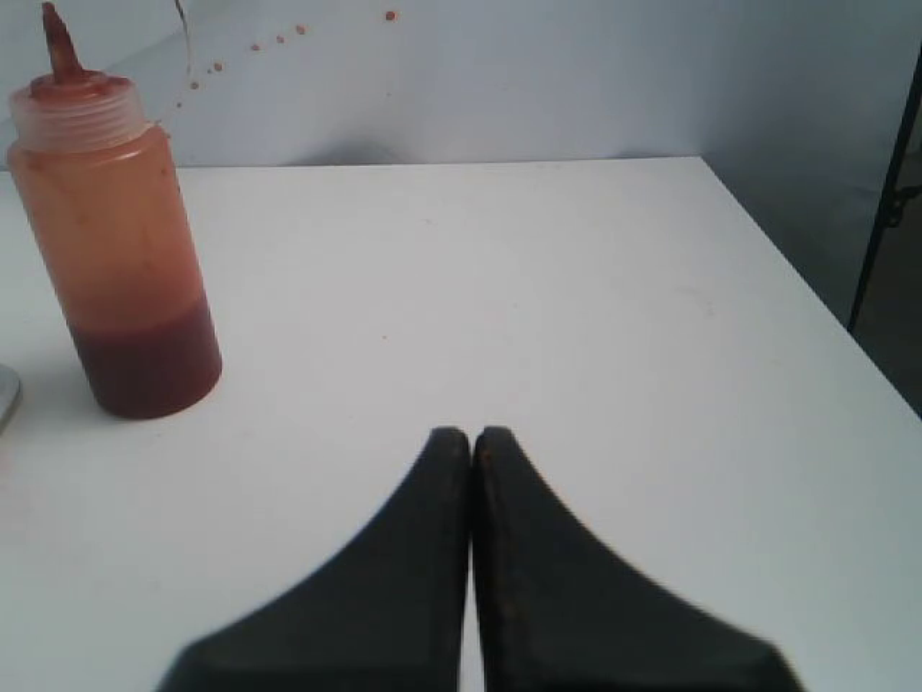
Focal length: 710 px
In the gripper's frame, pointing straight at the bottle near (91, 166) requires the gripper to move up.
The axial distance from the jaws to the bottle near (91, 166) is 24.5 cm.
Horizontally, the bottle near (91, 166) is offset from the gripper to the left.
